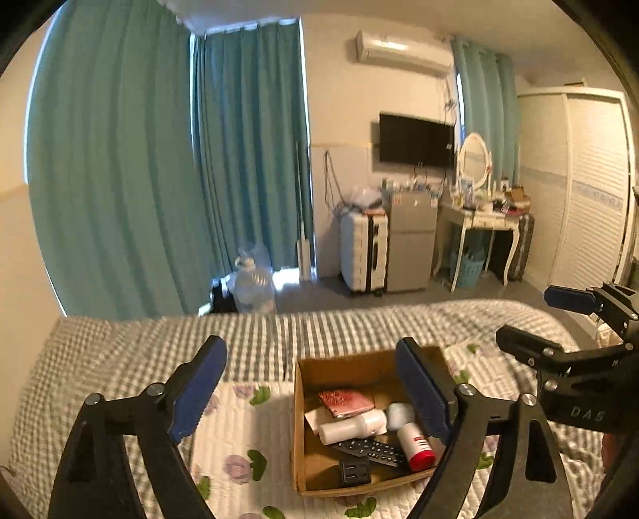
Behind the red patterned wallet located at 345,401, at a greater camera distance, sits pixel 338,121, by 54 inches.
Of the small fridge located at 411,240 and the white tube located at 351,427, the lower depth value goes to the white tube.
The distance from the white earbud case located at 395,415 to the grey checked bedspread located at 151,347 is 19 inches.
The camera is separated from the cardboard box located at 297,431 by 10 inches.
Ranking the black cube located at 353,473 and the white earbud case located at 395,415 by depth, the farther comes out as the white earbud case.
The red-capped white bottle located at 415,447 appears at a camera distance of 10 inches.
